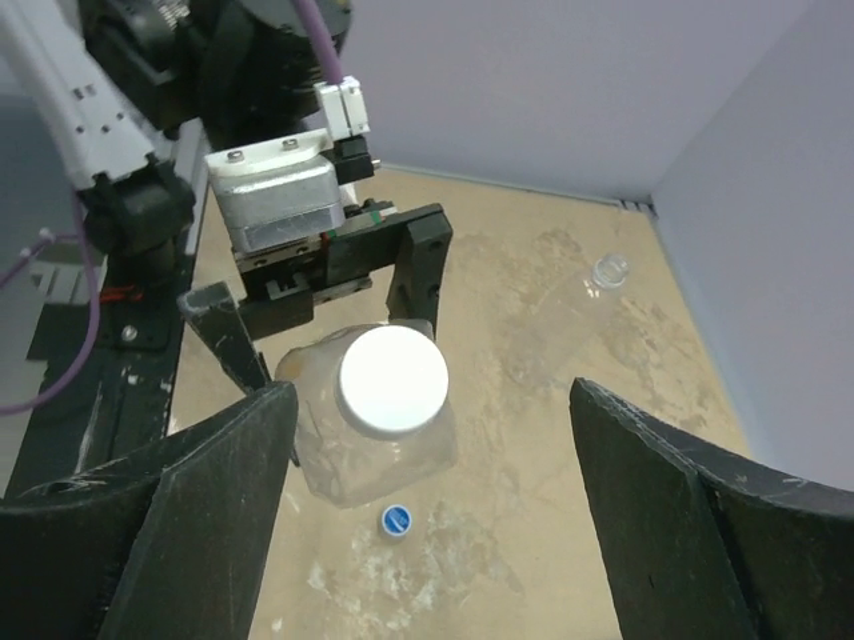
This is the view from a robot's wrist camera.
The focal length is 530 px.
Which side of the short bottle near (375, 426), left or right from the camera's view, is farther from the tall bottle near (574, 312) for a hand to reach in? Return JSON. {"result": "left"}
If this photo were flipped horizontally, would the tall bottle near (574, 312) appear on the right or left side of the gripper? Return JSON. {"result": "left"}
